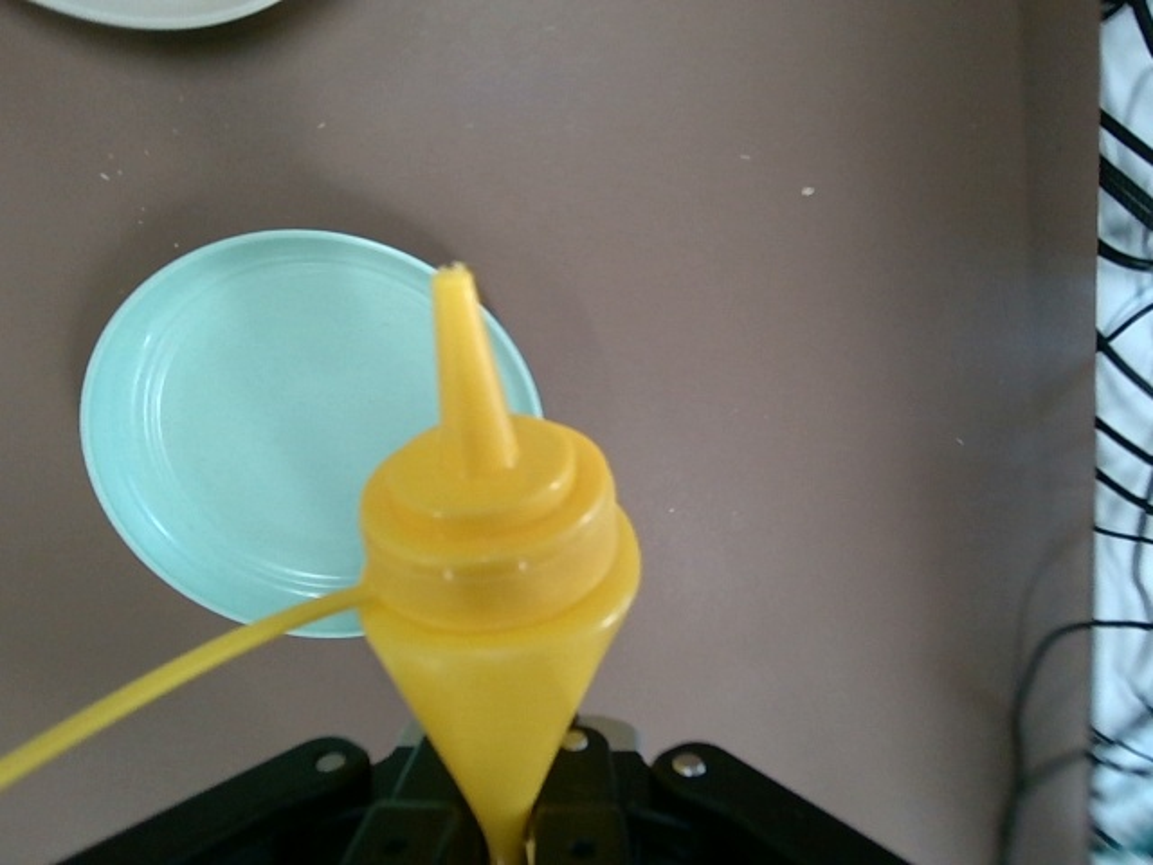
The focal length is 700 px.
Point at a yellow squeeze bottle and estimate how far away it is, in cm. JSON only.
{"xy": [501, 568], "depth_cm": 9.1}
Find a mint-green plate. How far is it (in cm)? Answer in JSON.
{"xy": [258, 377], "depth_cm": 31.3}
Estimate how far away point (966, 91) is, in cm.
32.3
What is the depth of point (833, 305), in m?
0.354
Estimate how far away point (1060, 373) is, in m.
0.393
